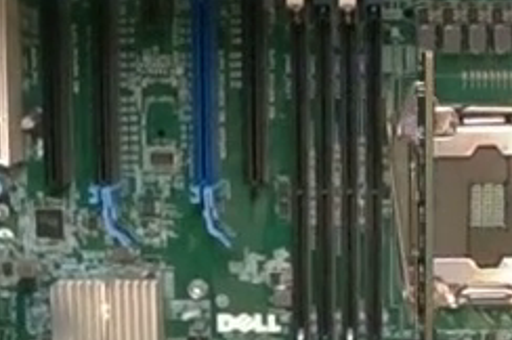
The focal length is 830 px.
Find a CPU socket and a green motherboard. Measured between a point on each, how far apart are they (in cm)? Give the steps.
CPU socket: pixel (506, 221), depth ≈ 34.4 cm
Green motherboard: pixel (194, 36), depth ≈ 33.7 cm
Offset in the image plane ≈ 15.0 cm
Depth offset = 34.4 - 33.7 = 0.7 cm
Straight-line distance = sqrt(offset in the image plane^2 + depth offset^2) = sqrt(15.0^2 + 0.7^2) = 15.0 cm
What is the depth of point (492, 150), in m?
0.342
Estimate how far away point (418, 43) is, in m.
0.342
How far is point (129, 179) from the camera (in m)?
0.344
